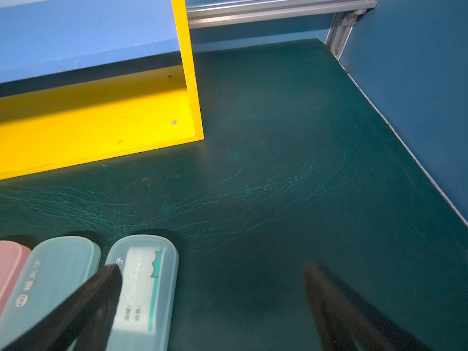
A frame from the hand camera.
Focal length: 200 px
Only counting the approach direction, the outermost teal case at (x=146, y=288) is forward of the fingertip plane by 6 centimetres.
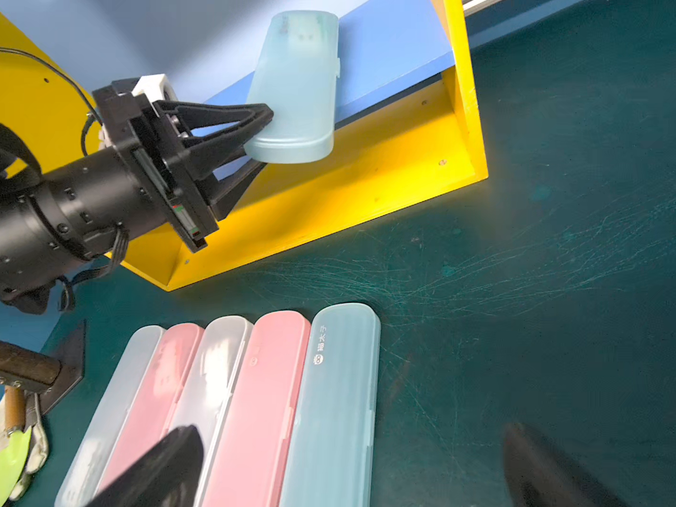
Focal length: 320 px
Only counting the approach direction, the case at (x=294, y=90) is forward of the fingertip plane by 24 centimetres.
